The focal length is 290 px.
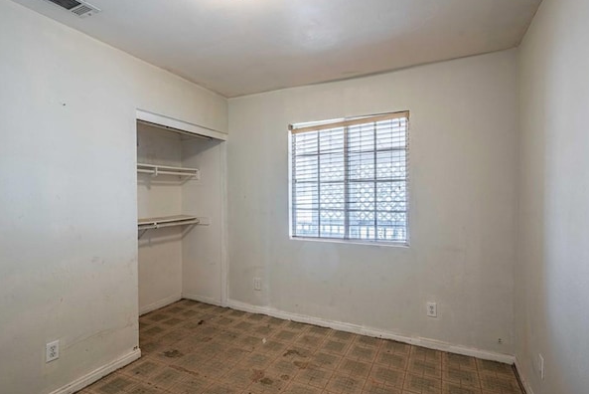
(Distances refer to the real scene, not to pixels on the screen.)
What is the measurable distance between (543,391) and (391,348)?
1.06 metres

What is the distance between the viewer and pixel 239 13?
71.4 inches

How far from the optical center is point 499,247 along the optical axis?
2.30 meters

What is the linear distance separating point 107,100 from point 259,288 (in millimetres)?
2304

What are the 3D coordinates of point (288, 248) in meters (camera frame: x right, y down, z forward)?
(-0.06, 0.55, 3.15)

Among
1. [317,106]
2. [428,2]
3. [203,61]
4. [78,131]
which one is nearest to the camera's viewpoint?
[428,2]

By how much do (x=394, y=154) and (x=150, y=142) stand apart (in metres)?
2.72

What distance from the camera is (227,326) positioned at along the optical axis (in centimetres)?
296

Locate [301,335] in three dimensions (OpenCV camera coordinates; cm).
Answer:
(7, 131, 277)

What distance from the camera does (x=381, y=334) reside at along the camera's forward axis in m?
2.70

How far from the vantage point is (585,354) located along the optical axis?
1206mm

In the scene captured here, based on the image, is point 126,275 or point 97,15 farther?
point 126,275

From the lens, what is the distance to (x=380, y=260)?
271 cm

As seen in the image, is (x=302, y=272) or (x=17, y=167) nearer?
(x=17, y=167)

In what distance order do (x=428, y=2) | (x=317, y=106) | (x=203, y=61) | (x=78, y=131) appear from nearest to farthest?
(x=428, y=2)
(x=78, y=131)
(x=203, y=61)
(x=317, y=106)

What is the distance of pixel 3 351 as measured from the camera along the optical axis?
5.42ft

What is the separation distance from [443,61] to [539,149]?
1115mm

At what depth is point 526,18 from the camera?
1869mm

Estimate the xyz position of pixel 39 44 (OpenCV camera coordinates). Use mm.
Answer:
(-1598, -954, 1830)

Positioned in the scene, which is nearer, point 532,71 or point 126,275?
point 532,71

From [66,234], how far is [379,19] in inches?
98.1

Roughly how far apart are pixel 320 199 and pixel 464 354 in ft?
5.92

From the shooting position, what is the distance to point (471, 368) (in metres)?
2.21
